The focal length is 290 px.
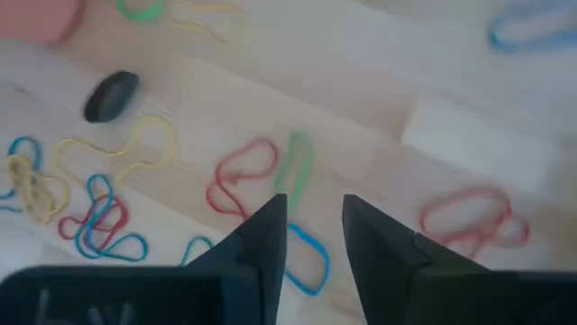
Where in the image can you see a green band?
[297,162]

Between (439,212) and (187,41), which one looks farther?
(187,41)

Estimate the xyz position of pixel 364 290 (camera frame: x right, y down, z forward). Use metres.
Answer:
(0.022, 0.037, 0.084)

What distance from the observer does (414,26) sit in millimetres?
241

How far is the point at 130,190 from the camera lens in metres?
0.290

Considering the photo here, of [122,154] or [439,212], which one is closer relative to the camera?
[439,212]

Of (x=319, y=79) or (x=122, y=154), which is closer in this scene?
(x=319, y=79)

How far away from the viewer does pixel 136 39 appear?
0.919ft

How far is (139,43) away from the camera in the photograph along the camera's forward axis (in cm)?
28.0

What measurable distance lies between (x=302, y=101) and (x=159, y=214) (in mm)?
176

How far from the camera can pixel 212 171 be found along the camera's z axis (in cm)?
27.5

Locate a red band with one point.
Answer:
[239,176]

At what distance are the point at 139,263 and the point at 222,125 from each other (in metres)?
0.164

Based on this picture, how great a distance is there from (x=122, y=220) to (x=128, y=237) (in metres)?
0.018

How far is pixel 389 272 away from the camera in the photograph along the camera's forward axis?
70mm

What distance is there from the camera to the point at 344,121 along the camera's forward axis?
25.4 cm

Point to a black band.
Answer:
(111, 94)

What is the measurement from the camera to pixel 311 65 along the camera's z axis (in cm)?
25.6

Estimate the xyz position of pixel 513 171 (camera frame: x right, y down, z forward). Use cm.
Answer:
(18.4, 0.8, 23.6)

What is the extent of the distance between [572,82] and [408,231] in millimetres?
254
